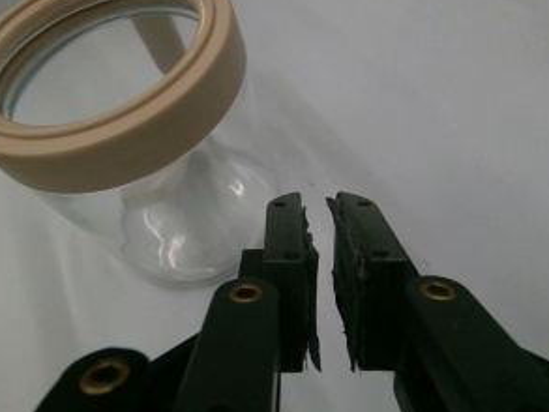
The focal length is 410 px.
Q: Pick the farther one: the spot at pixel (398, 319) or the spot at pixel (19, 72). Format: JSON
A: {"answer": "spot at pixel (19, 72)"}
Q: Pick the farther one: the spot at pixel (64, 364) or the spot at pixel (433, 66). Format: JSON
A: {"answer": "spot at pixel (433, 66)"}
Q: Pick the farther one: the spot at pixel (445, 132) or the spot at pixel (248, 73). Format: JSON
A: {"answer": "spot at pixel (248, 73)"}
